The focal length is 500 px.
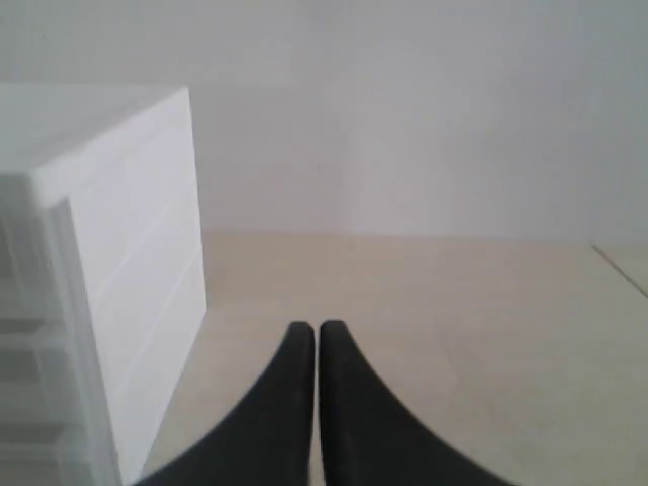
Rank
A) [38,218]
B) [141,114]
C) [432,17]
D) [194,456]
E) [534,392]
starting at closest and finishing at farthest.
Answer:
[194,456] → [38,218] → [141,114] → [534,392] → [432,17]

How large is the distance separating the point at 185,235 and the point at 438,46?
37.6cm

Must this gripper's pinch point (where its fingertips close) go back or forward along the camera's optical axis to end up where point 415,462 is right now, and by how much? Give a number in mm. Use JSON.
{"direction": "back", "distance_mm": 56}

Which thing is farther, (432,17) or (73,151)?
(432,17)

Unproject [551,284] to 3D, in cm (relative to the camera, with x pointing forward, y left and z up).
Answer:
(60.3, -27.4, -7.6)

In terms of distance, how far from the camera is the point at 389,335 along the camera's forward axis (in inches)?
19.65

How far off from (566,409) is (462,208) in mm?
324

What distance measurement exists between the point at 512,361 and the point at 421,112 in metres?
0.32

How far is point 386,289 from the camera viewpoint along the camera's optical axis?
1.920 ft

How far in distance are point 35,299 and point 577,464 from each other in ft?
1.20

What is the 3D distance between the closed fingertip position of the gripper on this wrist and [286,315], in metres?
0.42

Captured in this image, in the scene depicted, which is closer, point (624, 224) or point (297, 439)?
point (297, 439)

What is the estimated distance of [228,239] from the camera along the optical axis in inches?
27.81

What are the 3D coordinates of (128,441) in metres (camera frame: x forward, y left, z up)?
(0.320, 0.123, -0.141)

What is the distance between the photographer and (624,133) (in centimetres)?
63.4

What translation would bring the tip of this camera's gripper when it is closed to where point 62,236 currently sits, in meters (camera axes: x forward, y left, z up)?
(0.115, 0.121, 0.024)

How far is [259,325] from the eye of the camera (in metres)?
0.51

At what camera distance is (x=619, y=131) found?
2.080 feet

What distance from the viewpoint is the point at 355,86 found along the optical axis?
0.62 metres

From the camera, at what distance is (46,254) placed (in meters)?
0.23

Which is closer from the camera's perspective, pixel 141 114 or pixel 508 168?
pixel 141 114

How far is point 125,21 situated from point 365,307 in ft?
1.44

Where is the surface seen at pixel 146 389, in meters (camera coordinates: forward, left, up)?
(0.350, 0.123, -0.118)

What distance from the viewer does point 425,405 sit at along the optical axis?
410 millimetres

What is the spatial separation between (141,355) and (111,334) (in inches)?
2.25

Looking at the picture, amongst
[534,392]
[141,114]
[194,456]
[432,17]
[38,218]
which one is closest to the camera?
[194,456]

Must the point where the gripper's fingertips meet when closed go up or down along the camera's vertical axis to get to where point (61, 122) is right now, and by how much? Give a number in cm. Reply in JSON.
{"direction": "up", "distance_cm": 9.0}
